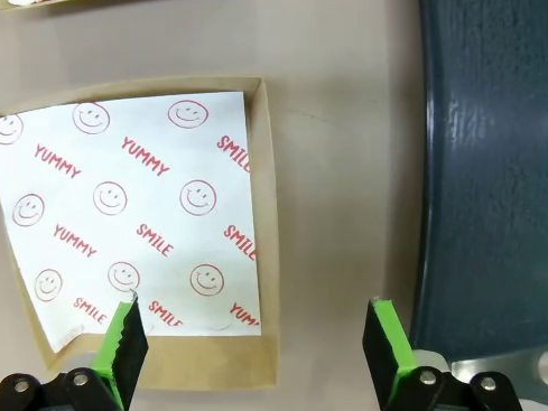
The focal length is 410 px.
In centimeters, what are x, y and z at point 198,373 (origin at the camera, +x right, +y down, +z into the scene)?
(-3.8, 8.7, 19.5)

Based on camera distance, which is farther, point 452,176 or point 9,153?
point 452,176

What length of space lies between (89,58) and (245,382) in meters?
0.181

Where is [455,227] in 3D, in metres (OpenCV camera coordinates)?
(0.092, 0.011, 0.193)

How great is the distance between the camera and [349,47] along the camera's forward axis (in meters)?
0.181

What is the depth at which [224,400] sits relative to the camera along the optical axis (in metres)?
0.226

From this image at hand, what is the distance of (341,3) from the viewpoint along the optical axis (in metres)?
0.176

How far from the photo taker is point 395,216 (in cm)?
19.9

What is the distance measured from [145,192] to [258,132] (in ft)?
0.204

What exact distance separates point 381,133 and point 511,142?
7.0 centimetres

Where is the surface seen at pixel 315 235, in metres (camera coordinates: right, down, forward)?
(0.021, 0.015, 0.202)

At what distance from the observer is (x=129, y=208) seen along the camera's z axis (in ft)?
0.637

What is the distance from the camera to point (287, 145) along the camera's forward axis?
19.2cm

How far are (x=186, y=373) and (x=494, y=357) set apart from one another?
0.593ft

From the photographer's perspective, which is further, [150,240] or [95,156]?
[150,240]

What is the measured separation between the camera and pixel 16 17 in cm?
17.5

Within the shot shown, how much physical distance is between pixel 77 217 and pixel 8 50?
0.340 feet

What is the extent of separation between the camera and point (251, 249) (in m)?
0.203

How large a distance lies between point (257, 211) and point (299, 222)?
0.022 m

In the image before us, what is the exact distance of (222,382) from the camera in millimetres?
190
